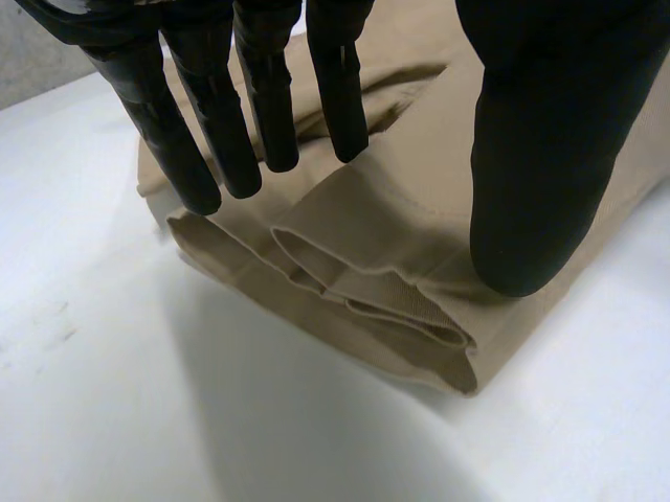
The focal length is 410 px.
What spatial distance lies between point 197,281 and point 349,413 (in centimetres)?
10.7

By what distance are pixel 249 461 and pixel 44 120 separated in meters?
0.543

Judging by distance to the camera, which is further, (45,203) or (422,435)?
(45,203)

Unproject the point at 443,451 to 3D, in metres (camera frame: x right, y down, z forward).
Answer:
(0.032, 0.059, 0.121)

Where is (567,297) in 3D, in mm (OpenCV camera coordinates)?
(85, 16, 149)

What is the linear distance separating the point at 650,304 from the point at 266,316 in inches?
5.64

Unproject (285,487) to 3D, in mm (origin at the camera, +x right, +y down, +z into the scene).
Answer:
(-16, 72, 126)

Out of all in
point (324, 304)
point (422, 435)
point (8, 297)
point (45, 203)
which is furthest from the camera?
point (45, 203)

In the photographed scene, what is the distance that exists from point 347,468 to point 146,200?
223 mm

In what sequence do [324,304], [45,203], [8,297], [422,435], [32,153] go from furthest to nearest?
[32,153] → [45,203] → [8,297] → [324,304] → [422,435]

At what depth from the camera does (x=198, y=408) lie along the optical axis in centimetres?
15.1

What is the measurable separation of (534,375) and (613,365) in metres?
0.025

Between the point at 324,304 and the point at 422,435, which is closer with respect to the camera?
the point at 422,435

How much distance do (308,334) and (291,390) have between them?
0.96 inches

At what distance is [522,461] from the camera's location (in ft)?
0.380

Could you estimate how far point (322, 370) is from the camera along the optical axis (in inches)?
5.93

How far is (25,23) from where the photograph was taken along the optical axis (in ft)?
1.874

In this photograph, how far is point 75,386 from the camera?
171 millimetres

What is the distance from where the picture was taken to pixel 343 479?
4.84 inches

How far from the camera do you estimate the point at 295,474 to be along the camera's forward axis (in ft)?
0.418

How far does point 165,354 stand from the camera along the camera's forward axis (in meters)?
0.174

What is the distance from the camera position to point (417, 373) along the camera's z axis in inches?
5.41
